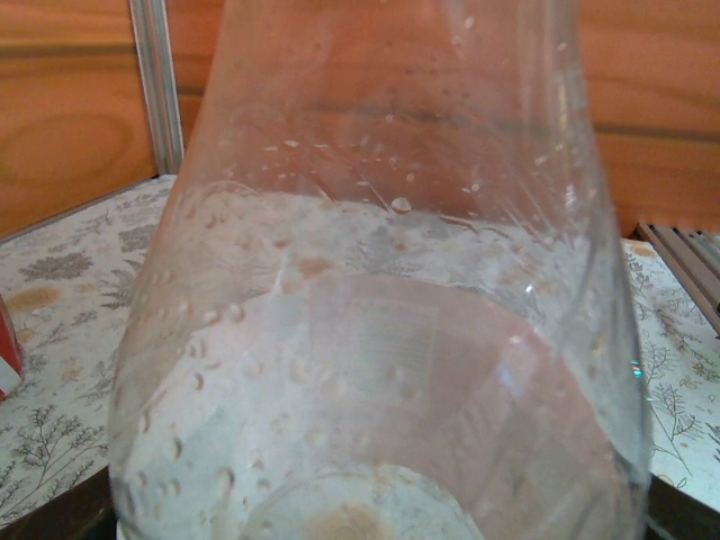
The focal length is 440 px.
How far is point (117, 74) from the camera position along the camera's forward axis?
63.2cm

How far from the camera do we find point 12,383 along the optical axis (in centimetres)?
27.4

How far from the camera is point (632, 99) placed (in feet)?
1.767

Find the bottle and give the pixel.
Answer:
(371, 339)

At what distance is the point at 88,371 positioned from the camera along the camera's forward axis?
303 mm

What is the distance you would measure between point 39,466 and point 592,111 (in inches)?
25.43

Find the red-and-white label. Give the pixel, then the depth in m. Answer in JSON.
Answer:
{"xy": [6, 354], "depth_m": 0.269}

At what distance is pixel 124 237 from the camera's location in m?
0.492

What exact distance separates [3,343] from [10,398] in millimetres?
39

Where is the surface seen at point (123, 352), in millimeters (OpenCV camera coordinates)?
(-167, 59, 306)

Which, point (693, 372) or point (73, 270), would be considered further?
point (73, 270)

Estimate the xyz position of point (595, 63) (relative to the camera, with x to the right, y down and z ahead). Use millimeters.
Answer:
(287, -251, 531)

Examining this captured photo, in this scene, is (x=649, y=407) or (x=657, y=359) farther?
(x=657, y=359)

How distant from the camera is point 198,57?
2.173ft

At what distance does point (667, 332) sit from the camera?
1.247ft

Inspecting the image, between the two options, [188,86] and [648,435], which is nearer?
[648,435]

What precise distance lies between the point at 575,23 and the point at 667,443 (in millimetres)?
472

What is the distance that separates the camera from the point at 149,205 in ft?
1.908

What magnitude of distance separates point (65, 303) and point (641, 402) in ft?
1.498
